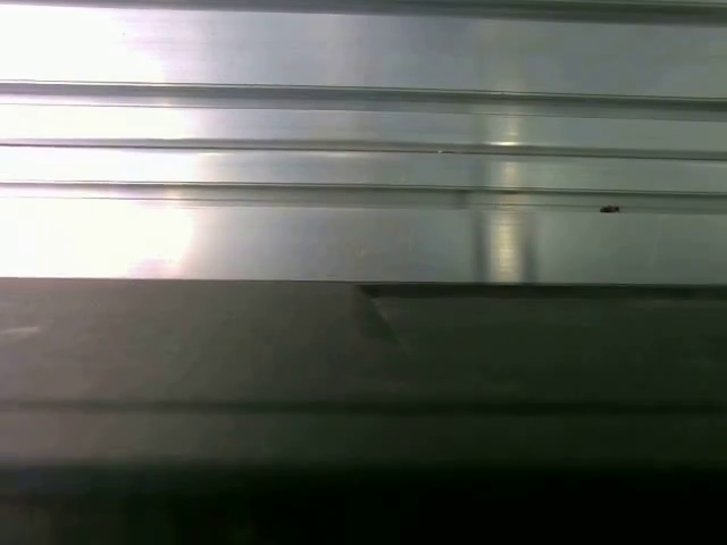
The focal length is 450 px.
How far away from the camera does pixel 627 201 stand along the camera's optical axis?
0.20 meters

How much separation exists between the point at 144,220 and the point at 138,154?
0.03 meters

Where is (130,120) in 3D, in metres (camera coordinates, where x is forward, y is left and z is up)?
(0.188, 0.097, 0.066)

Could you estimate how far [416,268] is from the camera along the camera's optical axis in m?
0.20

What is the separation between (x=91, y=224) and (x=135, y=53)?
7.4 centimetres

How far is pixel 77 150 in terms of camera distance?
0.19 meters

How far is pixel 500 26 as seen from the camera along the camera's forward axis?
0.611 feet

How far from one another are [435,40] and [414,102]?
0.086 feet

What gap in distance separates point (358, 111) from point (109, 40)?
0.10 meters

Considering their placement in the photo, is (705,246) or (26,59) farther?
(705,246)

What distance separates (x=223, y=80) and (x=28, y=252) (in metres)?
0.12

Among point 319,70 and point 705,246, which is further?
point 705,246

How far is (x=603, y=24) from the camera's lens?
18.8 cm

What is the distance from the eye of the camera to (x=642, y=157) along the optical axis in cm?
19.8

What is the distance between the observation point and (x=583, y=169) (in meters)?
0.20

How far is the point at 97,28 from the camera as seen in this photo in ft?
0.59

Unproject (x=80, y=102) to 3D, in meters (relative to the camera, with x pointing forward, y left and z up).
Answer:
(0.186, 0.117, 0.073)

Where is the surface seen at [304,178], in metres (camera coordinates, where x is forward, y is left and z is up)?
(0.194, 0.024, 0.042)

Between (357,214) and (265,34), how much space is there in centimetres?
8.2

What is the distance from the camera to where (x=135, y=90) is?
7.30 inches
